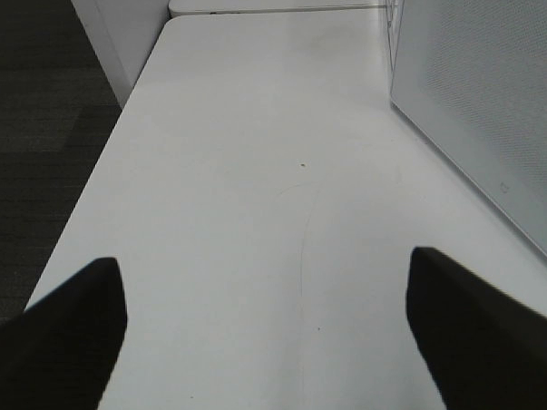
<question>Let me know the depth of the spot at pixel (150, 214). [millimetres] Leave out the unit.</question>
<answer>481</answer>
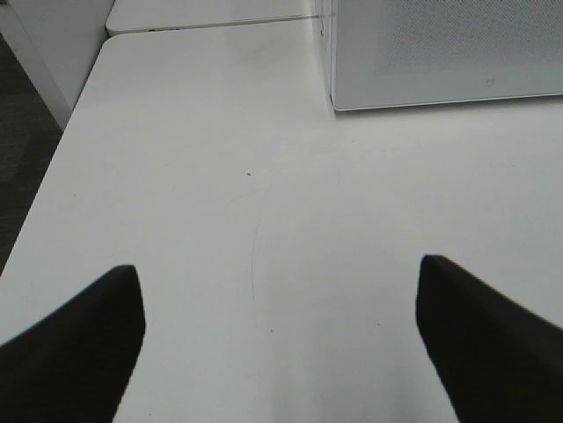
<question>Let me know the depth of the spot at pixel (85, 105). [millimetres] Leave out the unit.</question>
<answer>616</answer>
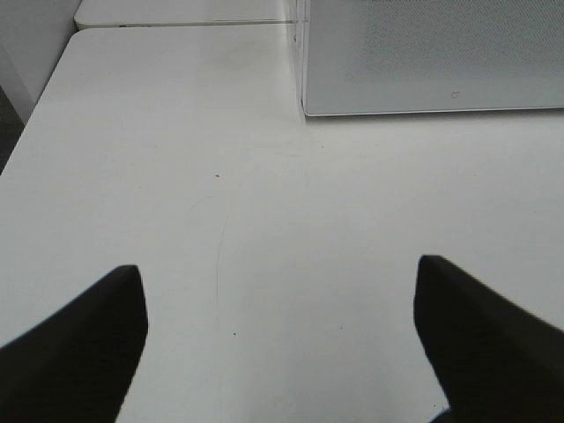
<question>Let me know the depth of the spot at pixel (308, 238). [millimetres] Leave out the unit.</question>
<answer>431</answer>
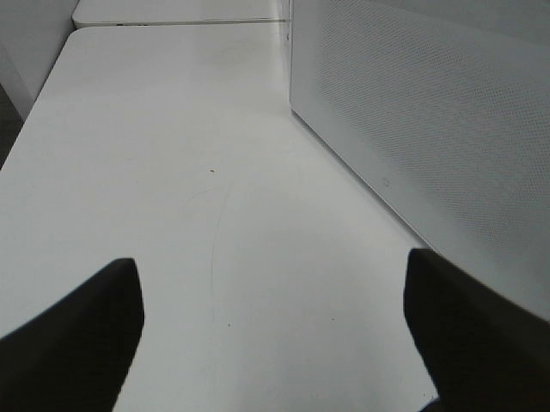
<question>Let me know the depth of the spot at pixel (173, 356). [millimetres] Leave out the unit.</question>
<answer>360</answer>
